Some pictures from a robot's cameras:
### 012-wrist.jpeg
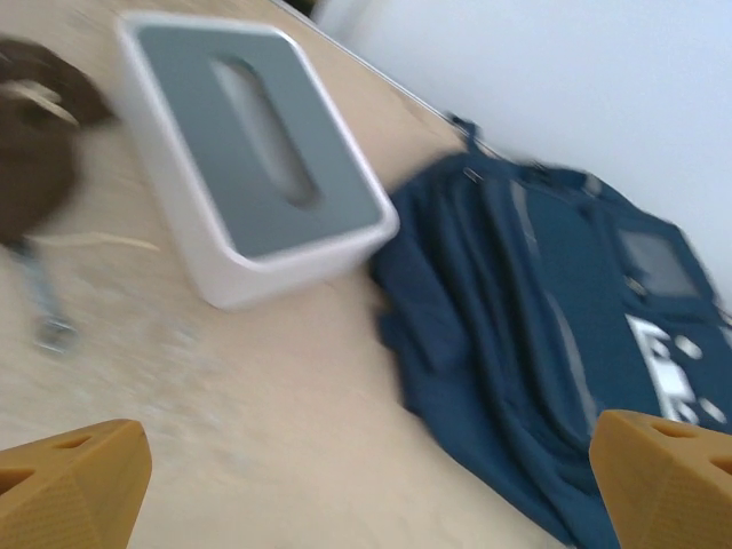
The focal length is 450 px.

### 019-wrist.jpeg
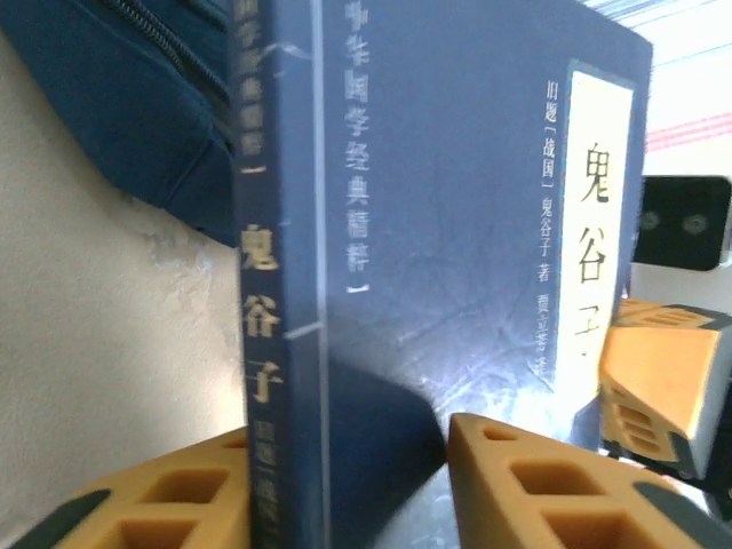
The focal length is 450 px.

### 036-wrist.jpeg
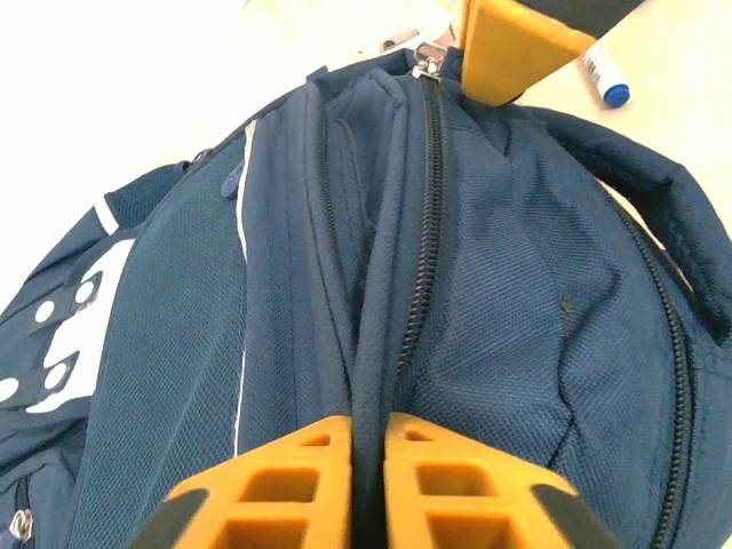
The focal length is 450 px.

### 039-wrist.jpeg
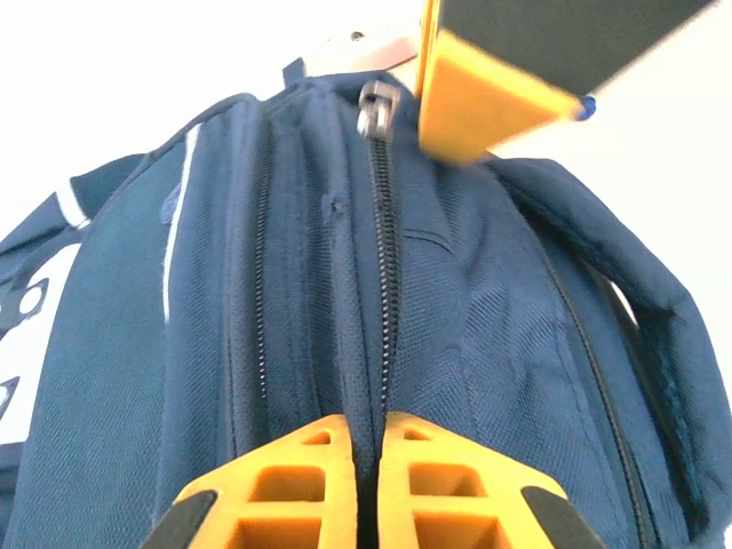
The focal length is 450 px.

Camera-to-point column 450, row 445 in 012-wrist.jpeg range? Around 29.1 cm
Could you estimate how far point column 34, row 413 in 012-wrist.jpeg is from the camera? Around 20.7 cm
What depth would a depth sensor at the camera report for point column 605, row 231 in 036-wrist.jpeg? Around 12.7 cm
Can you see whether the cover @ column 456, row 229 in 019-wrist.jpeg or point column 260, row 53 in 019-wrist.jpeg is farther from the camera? The cover @ column 456, row 229 in 019-wrist.jpeg
